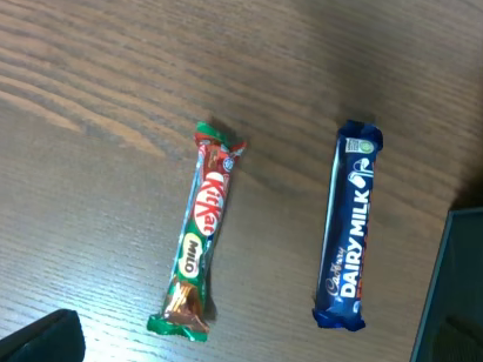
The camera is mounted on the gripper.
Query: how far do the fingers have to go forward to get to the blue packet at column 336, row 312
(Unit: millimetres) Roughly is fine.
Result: About 126 mm, forward only.
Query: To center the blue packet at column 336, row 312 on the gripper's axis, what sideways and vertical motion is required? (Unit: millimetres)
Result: Shift 56 mm right and 110 mm down.
